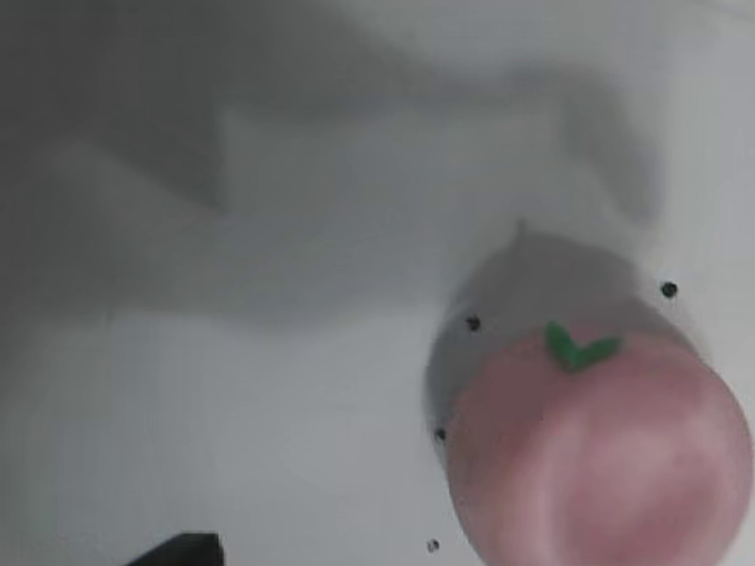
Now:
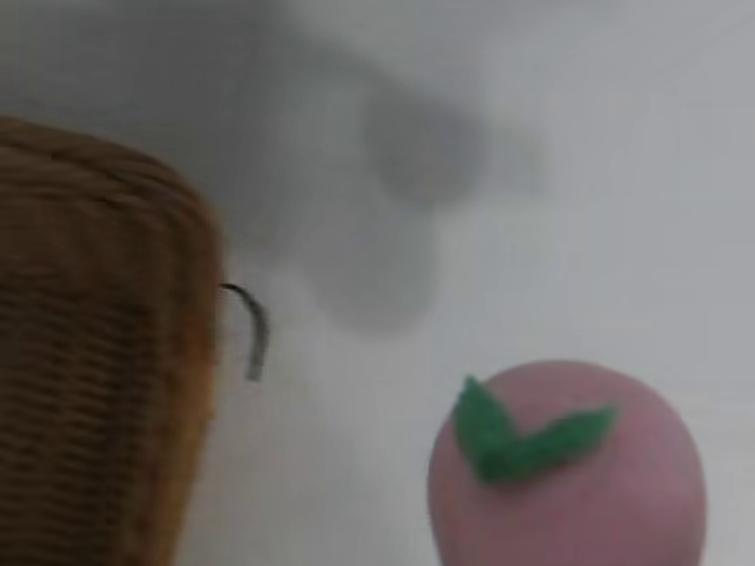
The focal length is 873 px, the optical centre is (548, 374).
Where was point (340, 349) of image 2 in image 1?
out of view
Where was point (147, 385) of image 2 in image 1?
out of view
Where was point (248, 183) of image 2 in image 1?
out of view
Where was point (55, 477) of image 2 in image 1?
out of view
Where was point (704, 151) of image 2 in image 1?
out of view
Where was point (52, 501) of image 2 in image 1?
out of view
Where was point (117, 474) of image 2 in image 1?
out of view
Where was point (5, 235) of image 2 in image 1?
out of view
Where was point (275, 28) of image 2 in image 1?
out of view
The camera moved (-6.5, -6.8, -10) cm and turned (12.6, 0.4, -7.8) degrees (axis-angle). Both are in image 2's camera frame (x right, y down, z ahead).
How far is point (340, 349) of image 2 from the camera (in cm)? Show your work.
In image 1: out of view, so can't triangulate
Depth by eye ≈ 31.2 cm
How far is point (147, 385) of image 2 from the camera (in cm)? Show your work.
In image 1: out of view, so can't triangulate
Depth by eye ≈ 30.1 cm
